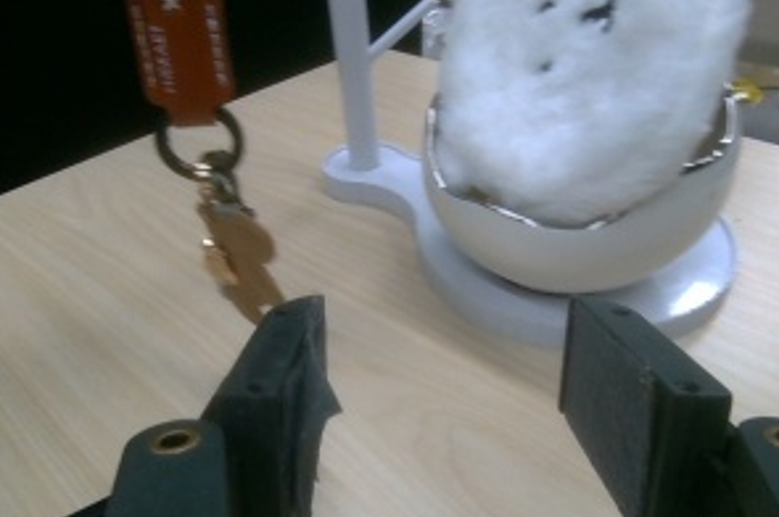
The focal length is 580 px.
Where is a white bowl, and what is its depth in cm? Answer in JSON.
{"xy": [598, 257], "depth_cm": 22.4}
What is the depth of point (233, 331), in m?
0.288
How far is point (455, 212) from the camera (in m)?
0.248
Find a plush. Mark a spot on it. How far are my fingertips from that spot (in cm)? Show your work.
Where the fingertips would meet: pixel (437, 334), depth ~ 11.2 cm
Plush: pixel (584, 67), depth ~ 21.4 cm
Forward = object depth - fingertip depth = 21.4 - 11.2 = 10.2 cm
Right of the fingertips ~ 6.3 cm
Down from the fingertips ~ -9.4 cm
Distance = sqrt(forward**2 + right**2 + down**2) = sqrt(10.2**2 + 6.3**2 + (-9.4)**2) = 15.2 cm
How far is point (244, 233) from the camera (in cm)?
19.0
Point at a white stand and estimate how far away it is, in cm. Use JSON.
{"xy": [376, 175], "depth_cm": 37.2}
